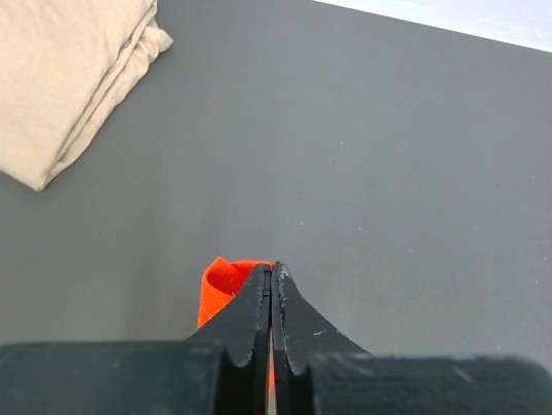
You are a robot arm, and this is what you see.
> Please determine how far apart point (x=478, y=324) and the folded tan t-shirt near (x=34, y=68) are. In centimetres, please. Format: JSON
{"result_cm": 47.6}
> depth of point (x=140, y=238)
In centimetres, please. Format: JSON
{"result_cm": 35.6}
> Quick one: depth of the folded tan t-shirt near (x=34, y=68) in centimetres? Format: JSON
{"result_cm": 36.0}
